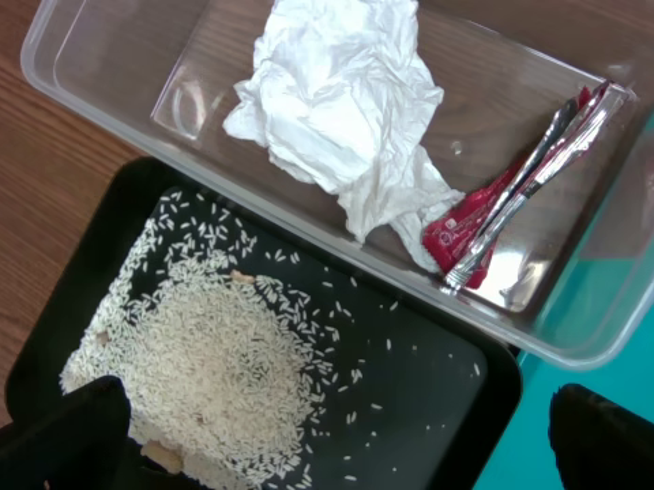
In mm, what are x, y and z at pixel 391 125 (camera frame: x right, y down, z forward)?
(37, -69, 254)

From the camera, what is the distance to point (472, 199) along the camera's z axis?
0.262 meters

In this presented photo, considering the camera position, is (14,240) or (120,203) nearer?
(120,203)

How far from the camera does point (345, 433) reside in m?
0.282

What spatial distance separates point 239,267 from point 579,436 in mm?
246

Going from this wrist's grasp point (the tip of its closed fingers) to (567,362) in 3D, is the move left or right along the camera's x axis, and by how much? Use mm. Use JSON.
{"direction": "right", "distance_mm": 94}

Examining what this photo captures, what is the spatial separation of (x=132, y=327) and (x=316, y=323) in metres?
0.130

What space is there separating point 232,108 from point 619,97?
0.236m

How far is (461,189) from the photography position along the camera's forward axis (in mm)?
284

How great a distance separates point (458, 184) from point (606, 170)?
0.299 ft

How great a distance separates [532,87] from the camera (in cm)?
28.1

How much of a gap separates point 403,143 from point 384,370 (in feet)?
0.466

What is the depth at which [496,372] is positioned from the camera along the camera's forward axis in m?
0.266

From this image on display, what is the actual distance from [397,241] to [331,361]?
0.088m

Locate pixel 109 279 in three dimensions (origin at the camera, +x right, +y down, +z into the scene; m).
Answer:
(-0.152, 0.024, 0.314)

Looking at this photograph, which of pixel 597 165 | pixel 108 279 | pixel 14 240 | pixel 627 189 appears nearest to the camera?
pixel 627 189

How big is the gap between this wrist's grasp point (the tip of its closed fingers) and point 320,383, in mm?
200

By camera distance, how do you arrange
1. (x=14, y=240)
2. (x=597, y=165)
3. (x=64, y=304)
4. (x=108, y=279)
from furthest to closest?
(x=14, y=240), (x=108, y=279), (x=64, y=304), (x=597, y=165)

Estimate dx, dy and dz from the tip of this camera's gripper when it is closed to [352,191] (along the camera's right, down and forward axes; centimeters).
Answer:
(1.3, -6.6, 16.6)

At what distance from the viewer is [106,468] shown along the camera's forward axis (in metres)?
0.088

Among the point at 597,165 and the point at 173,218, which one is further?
the point at 173,218

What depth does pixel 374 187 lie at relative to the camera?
0.836ft

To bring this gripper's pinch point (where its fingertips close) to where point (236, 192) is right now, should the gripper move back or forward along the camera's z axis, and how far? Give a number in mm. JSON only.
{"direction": "forward", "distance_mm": 121}

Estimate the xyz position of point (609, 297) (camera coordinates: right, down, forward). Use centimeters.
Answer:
(12.5, 2.3, 19.0)

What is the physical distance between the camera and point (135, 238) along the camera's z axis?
0.315 metres

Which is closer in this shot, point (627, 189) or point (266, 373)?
point (627, 189)

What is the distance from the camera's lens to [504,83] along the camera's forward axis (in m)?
0.284
